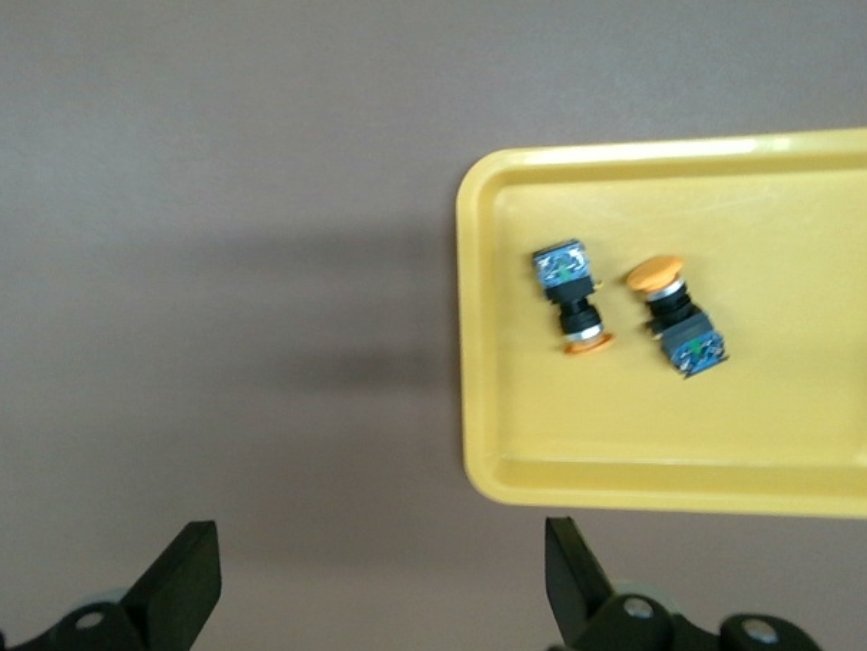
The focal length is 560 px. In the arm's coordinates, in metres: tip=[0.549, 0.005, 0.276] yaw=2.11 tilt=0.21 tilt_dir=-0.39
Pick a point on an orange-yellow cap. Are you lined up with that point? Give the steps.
Orange-yellow cap: at (659, 273)
Going straight down, the gripper lands at: (459, 325)
Error right in the image ≈ 0.133 m
Error up in the image ≈ 0.041 m
Image right, in the arm's axes = (cos(yaw), sin(yaw)) = (cos(2.11), sin(2.11)) = (-0.513, 0.858)
Image up, in the arm's axes = (-sin(yaw), cos(yaw)) = (-0.858, -0.513)
Move = error right · image right + error up · image up = 0.133 · (-0.513, 0.858) + 0.041 · (-0.858, -0.513) = (-0.103, 0.093) m
Goal = tip + move = (0.549, 0.005) + (-0.103, 0.093) = (0.446, 0.098) m
Length of the move = √((-0.103)² + 0.093²) = 0.139 m
Lined up (within 0.02 m)? 0.139 ≥ 0.02, so no
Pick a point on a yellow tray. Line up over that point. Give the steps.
Yellow tray: at (767, 215)
Going straight down, the gripper lands at: (459, 325)
Error right in the image ≈ 0.208 m
Error up in the image ≈ 0.077 m
Image right, in the arm's axes = (cos(yaw), sin(yaw)) = (cos(2.11), sin(2.11)) = (-0.513, 0.858)
Image up, in the arm's axes = (-sin(yaw), cos(yaw)) = (-0.858, -0.513)
Move = error right · image right + error up · image up = 0.208 · (-0.513, 0.858) + 0.077 · (-0.858, -0.513) = (-0.173, 0.139) m
Goal = tip + move = (0.549, 0.005) + (-0.173, 0.139) = (0.376, 0.144) m
Length of the move = √((-0.173)² + 0.139²) = 0.222 m
Lined up to begin with (within 0.02 m)? 0.222 ≥ 0.02, so no
